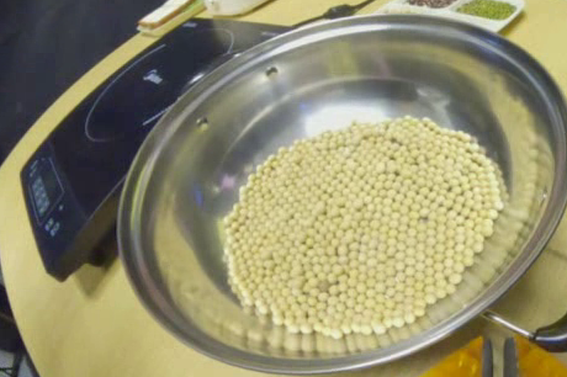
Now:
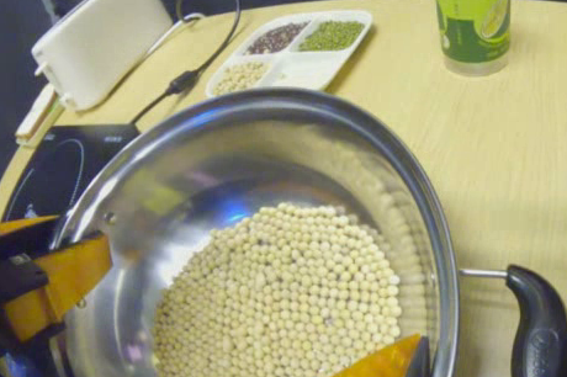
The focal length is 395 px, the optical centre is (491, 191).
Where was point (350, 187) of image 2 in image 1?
[493, 121]
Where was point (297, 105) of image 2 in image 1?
[472, 39]
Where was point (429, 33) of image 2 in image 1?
out of view
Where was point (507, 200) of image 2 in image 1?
out of view
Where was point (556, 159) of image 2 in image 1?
out of view
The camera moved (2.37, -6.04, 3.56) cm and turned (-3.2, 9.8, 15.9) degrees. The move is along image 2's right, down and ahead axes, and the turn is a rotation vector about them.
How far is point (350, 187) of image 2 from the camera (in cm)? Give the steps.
Same point in image 1: (493, 121)
Lens distortion: too large to triangulate
Estimated depth ≈ 21.8 cm
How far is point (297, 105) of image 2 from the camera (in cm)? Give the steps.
Same point in image 1: (472, 39)
Lens distortion: too large to triangulate
Estimated depth ≈ 19.5 cm
